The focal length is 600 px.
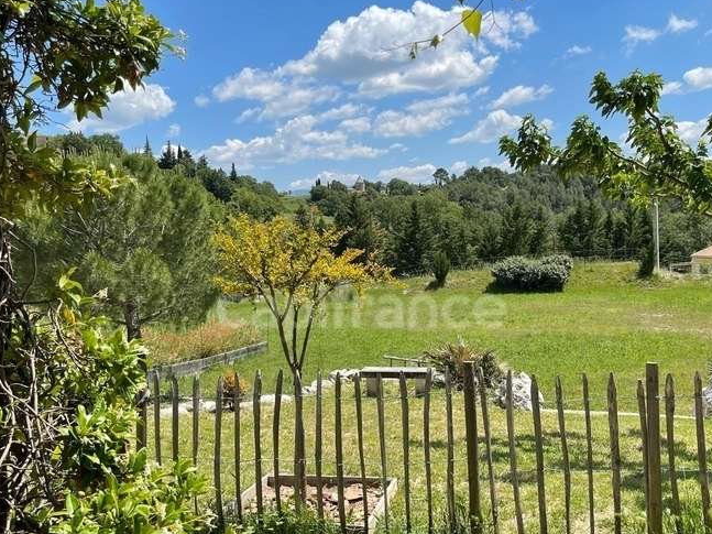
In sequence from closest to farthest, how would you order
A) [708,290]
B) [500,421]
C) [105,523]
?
1. [105,523]
2. [500,421]
3. [708,290]

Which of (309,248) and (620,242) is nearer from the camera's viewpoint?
(309,248)

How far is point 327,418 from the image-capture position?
9.33 m

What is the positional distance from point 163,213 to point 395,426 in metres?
7.27

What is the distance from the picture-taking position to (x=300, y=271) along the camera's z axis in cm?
1158

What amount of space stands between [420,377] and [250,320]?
1187 cm

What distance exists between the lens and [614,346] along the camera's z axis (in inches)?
648

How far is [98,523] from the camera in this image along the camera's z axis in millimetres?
1356

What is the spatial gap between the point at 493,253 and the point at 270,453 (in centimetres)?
4546

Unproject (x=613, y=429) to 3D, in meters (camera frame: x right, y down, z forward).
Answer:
(1.65, 1.04, 3.82)

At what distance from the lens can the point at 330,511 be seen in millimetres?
4860

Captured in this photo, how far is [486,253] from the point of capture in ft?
169

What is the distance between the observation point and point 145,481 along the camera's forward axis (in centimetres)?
160

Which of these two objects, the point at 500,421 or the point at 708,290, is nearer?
the point at 500,421

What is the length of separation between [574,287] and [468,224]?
27.1 metres

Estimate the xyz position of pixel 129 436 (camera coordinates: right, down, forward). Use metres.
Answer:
(-0.59, 0.44, 1.57)

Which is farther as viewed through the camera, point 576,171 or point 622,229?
point 622,229

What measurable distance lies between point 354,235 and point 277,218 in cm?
3488

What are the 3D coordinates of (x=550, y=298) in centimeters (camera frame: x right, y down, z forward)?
(956, 157, 2931)

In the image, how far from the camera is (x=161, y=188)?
1293cm

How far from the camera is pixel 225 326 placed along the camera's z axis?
1810cm

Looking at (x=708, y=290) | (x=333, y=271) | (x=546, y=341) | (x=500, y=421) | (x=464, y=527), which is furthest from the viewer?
(x=708, y=290)

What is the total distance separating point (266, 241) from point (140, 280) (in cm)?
259
